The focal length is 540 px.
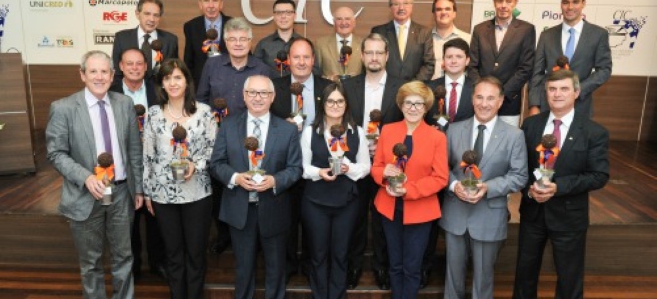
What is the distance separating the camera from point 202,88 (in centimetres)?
416

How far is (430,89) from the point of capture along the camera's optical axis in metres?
3.45

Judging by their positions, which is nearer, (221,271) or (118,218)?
(118,218)

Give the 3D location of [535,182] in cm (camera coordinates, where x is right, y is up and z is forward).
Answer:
(125, -20, 327)

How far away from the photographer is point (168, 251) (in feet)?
11.9

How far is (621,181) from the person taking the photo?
19.9 feet

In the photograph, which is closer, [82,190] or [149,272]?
[82,190]

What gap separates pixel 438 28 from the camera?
15.4ft

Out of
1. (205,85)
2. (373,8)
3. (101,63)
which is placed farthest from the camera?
(373,8)

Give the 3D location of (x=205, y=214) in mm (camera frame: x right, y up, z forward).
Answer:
(-815, -431, 3594)

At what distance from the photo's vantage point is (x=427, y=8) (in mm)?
7684

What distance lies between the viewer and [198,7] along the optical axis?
25.2 feet

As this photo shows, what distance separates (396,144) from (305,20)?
4767 millimetres

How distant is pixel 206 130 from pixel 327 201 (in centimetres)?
91

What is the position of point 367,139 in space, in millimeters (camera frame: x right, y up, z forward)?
(267, 69, 3729)

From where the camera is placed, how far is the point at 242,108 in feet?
13.4

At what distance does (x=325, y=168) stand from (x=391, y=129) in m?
0.50

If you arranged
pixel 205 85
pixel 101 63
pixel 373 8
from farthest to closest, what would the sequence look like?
1. pixel 373 8
2. pixel 205 85
3. pixel 101 63

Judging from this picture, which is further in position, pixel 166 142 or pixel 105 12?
pixel 105 12

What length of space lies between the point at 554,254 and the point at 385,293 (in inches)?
49.6

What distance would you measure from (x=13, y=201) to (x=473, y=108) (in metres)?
4.30

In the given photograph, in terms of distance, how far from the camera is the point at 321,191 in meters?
3.55

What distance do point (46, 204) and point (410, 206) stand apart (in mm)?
3529
